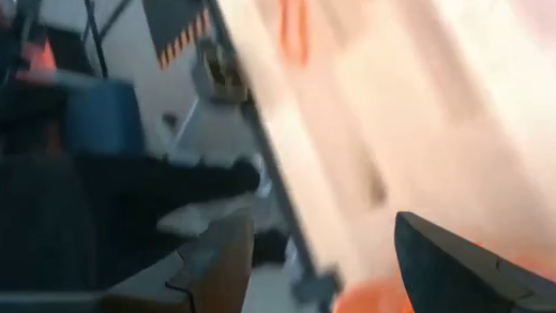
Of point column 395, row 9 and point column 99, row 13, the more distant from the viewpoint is point column 99, row 13.
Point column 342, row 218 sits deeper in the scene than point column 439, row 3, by 0.05 metres.
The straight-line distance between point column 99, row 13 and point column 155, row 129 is 1.06 metres.
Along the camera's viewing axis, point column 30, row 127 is 1.28 metres out.
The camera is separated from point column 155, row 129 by 1.81 metres.
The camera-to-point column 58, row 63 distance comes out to 2.12 metres.
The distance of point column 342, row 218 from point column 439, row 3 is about 0.19 metres.
